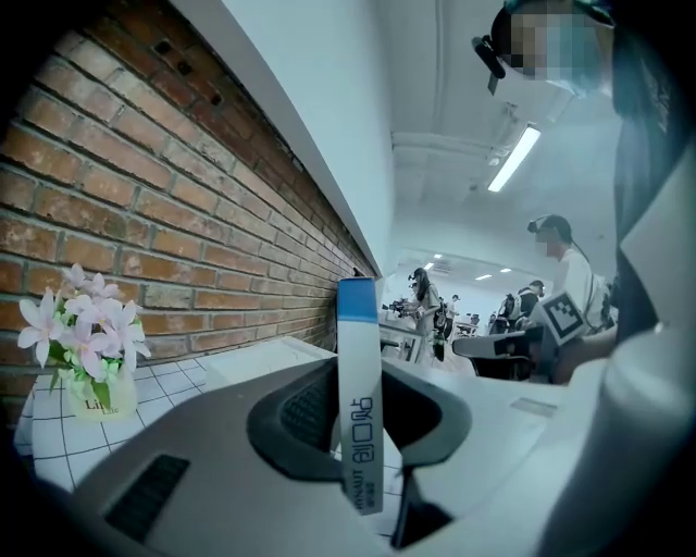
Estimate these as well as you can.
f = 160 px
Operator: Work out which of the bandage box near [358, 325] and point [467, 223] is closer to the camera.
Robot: The bandage box near [358, 325].
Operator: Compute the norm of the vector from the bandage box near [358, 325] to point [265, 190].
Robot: 56.0 cm.
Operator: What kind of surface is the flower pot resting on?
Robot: It is resting on a white surface with a grid of dark lines.
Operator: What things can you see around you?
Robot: I can see a white and blue box, a pot of pink flowers, a brick wall, ceiling lights, a black and white square marker and several people.
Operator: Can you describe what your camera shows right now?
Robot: My gripper is around a slim white and blue box, with a pot of pink flowers by a brick wall on the left and several people in a bright room on the right.
